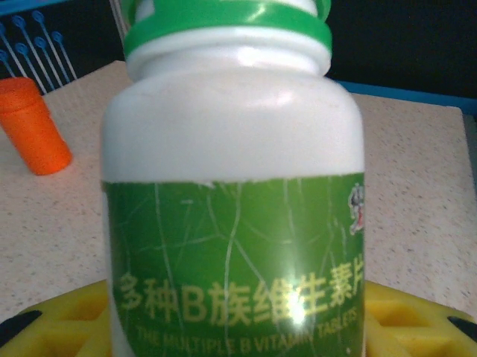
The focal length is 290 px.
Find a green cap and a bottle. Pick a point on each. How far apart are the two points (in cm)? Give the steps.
Green cap: pixel (174, 15), depth ≈ 4.7 cm
Bottle: pixel (232, 165), depth ≈ 4.5 cm
Gap across the image ≈ 2.6 cm
Depth gap = 4.7 - 4.5 = 0.2 cm
Distance = √(gap across the image² + depth gap²) = √(2.6² + 0.2²) = 2.6 cm
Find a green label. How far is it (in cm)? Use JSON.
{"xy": [249, 268], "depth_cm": 4.5}
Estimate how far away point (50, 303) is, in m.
0.07
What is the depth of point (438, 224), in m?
0.27
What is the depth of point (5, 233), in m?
0.30
